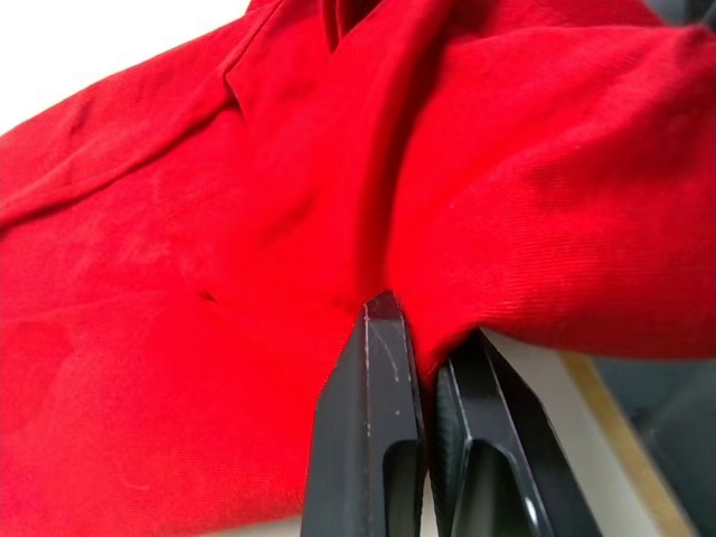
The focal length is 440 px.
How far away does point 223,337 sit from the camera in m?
0.125

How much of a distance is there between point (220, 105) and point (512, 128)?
0.128m

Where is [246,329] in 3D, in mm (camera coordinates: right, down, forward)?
(-31, 17, 121)

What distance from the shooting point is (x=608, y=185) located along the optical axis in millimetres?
67

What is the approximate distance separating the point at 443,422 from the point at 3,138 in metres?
0.251

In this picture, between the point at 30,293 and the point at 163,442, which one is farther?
the point at 30,293

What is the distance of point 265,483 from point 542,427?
0.227 feet

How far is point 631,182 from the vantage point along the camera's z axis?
6.7cm

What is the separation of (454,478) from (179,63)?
0.195 m

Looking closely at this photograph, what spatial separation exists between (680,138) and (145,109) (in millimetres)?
192

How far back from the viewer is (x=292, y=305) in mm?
115

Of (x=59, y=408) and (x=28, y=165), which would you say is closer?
(x=59, y=408)

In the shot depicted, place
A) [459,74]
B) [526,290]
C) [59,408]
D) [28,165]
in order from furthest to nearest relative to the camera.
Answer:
[28,165]
[59,408]
[459,74]
[526,290]

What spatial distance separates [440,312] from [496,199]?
0.066ft

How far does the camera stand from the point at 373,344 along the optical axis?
6.9 centimetres

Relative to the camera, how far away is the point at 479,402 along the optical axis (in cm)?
6.3

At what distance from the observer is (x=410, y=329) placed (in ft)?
0.235

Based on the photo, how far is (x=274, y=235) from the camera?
0.399 ft

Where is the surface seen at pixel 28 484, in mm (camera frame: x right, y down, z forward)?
(-100, 66, 132)

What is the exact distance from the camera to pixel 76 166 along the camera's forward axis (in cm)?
18.7

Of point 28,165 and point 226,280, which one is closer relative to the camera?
point 226,280

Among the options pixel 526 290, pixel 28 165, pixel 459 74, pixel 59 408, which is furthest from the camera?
pixel 28 165

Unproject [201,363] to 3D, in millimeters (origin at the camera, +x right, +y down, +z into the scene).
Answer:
(-44, 27, 123)
